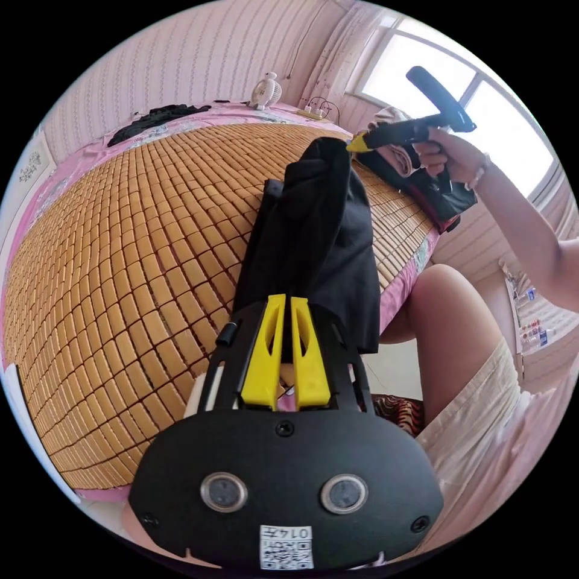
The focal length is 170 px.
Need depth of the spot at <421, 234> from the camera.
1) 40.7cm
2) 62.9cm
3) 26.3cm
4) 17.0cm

1) 40.7cm

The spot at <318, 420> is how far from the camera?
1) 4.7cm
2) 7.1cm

1) 4.7cm

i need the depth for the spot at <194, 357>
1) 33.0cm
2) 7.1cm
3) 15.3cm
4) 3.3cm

3) 15.3cm

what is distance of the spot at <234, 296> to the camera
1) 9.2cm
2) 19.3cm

2) 19.3cm

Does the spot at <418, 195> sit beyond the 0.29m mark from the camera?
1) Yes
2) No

1) Yes

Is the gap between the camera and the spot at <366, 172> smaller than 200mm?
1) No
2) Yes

1) No

